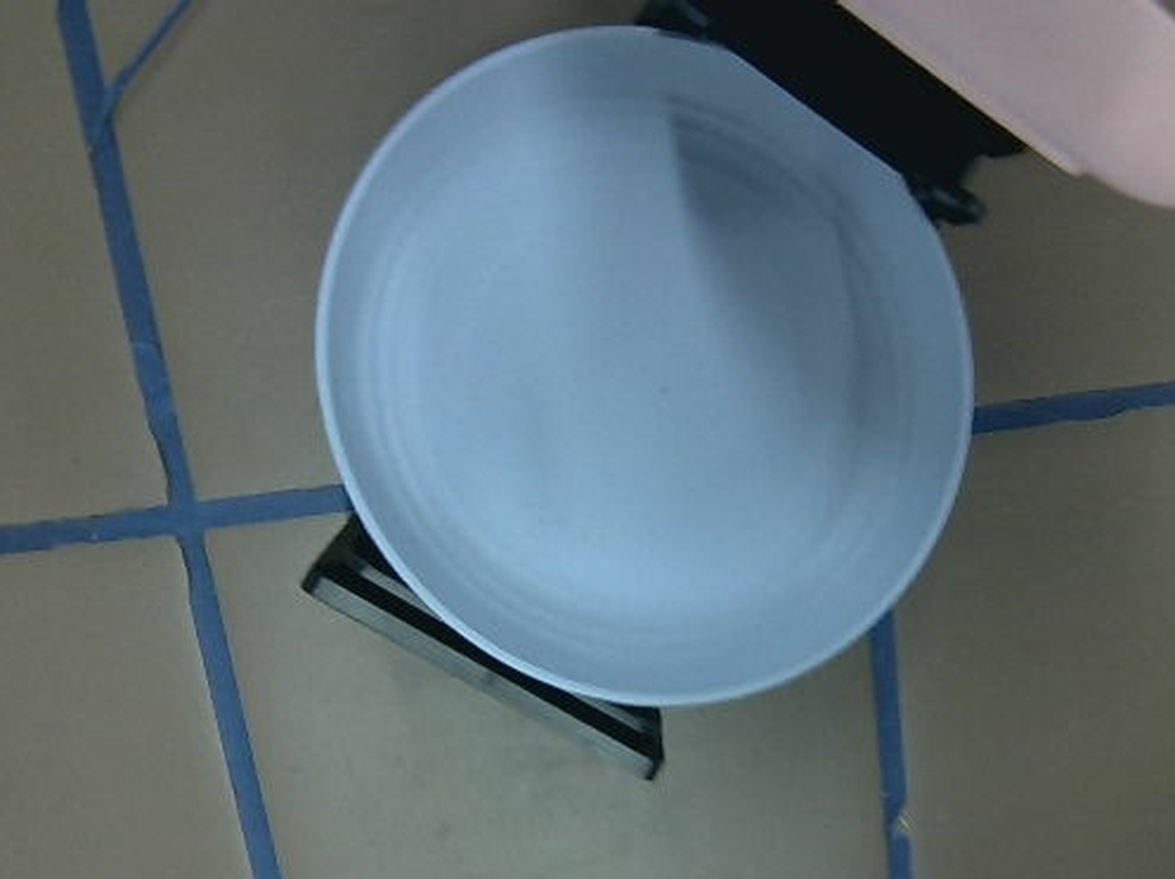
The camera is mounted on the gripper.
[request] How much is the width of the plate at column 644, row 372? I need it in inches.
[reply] About 7.9 in.
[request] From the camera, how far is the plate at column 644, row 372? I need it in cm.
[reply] About 36.4 cm.
